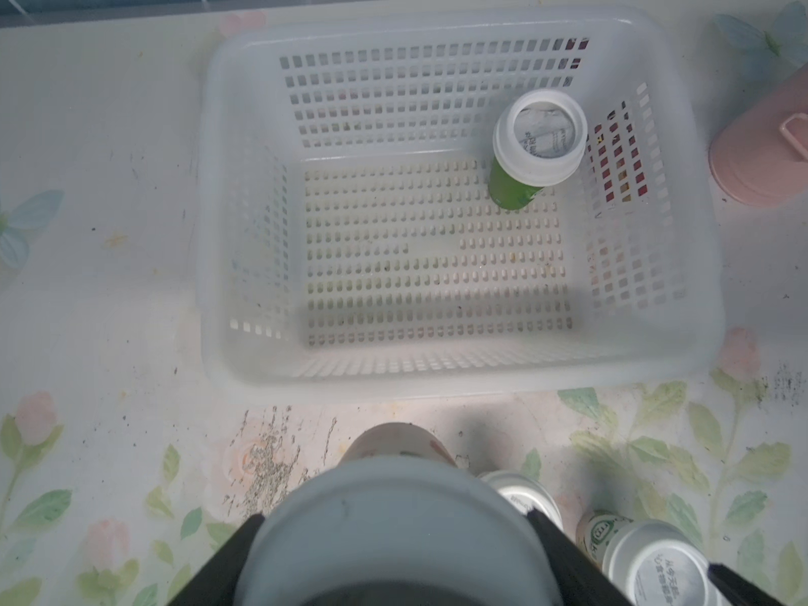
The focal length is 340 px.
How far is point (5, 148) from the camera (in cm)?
35.8
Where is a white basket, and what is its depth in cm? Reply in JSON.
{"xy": [376, 287], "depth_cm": 33.1}
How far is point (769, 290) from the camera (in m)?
0.337
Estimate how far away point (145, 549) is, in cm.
29.9
